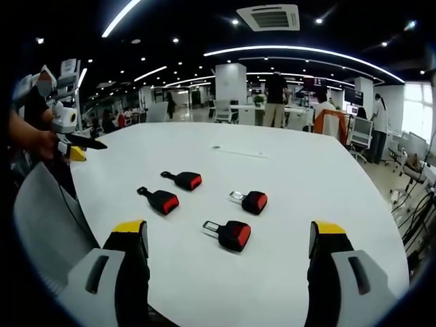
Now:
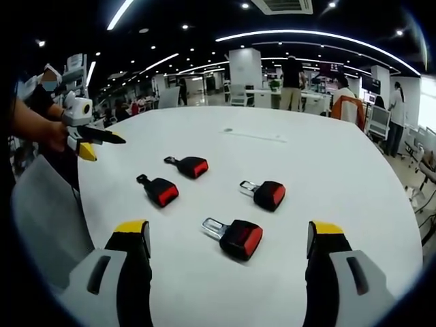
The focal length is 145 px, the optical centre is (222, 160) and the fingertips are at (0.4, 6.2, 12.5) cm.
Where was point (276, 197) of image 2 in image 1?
[260, 204]
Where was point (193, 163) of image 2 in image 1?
[189, 177]
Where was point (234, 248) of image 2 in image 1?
[230, 241]
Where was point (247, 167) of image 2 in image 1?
[235, 180]
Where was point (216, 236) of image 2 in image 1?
[214, 234]
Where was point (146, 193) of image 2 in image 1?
[149, 203]
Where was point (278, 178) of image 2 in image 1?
[261, 189]
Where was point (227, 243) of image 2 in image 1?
[224, 238]
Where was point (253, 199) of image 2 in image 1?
[241, 206]
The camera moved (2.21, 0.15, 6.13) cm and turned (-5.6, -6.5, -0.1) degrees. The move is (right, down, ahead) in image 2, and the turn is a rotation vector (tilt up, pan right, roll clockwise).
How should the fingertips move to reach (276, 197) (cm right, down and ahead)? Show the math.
In image 1: (260, 204)
Lens distortion: small
With the camera's turn undone = (260, 204) rotated by (5.6, 6.5, 0.1) degrees = (277, 190)
Disparity in y = 190 − 197 = -7 px, too small to triangulate
Estimated depth ≈ 22.7 cm
Right of the camera ≈ 9.2 cm
Down from the camera ≈ 6.4 cm
From the fingertips = (right, down, depth) − fingertips = (9.2, 6.4, 22.7) − (0.4, 6.2, 12.5) = (8.8, 0.2, 10.2) cm
Between the fingers? no
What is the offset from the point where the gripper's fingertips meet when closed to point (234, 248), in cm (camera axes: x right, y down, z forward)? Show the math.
In image 1: (230, 241)
Lens distortion: large, but it has little effect on this depth
With the camera's turn undone = (230, 241) rotated by (5.6, 6.5, 0.1) degrees = (246, 224)
Disparity in y = 224 − 248 = -24 px
Pixels from centre = 224 − 160 = 64 px
Depth = (focal length × move down − pixels from centre × move ahead) / disparity = (145 × 0.15 − 64 × 6.13) / (-24) = (21.75 − 392.32) / (-24) = -370.57 / (-24) = 15.4 cm
Right of the camera ≈ 1.5 cm
Down from the camera ≈ 10.9 cm
From the fingertips = (right, down, depth) − fingertips = (1.5, 10.9, 15.4) − (0.4, 6.2, 12.5) = (1.1, 4.7, 2.9) cm
Between the fingers? no
